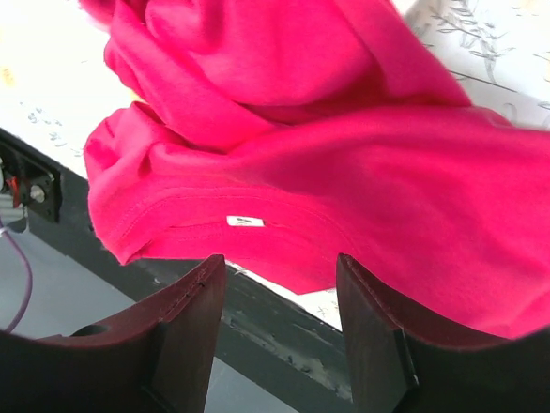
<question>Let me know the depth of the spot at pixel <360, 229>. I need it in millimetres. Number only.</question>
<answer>190</answer>
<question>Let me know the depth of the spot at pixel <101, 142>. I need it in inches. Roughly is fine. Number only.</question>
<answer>9</answer>
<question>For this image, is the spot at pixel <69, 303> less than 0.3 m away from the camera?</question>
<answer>no</answer>
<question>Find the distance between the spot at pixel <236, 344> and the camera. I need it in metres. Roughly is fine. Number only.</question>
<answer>0.36</answer>
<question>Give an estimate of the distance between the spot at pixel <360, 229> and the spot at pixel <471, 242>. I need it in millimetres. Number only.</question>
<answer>52</answer>
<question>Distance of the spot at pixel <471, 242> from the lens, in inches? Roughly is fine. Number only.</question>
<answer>7</answer>
